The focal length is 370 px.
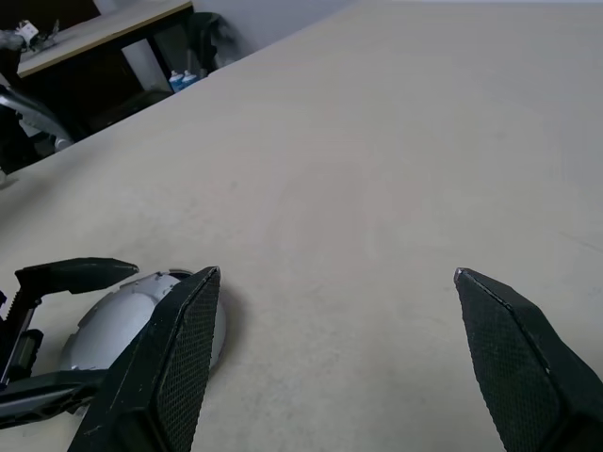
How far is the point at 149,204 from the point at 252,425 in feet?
0.874

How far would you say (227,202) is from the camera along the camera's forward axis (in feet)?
1.134

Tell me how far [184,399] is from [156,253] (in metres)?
0.266

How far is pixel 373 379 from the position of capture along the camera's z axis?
0.185 meters

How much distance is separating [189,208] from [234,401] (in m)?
0.205

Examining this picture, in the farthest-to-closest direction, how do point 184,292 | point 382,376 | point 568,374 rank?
point 382,376, point 184,292, point 568,374

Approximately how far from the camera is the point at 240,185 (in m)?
0.363

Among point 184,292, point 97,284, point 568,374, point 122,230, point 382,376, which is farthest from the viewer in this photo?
point 122,230

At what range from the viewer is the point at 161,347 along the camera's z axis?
70 mm

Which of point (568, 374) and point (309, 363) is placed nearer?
point (568, 374)

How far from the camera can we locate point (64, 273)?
0.783 ft

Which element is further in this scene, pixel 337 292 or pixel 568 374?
pixel 337 292

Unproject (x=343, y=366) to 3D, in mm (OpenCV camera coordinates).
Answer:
(23, 76, 195)

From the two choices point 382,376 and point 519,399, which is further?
point 382,376

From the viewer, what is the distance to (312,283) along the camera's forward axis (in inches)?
9.60

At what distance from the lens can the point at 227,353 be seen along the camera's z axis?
224 millimetres

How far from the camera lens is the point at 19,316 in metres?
0.222

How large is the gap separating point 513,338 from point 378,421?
0.378 ft

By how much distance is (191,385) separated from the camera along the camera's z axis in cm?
7.7

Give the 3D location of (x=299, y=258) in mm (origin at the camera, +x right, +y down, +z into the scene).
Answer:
(0, 26, 265)

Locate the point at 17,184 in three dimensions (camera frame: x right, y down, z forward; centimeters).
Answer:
(-41.0, -5.5, 53.4)

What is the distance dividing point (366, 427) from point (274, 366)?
0.199 feet

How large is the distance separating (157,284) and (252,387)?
0.280 feet
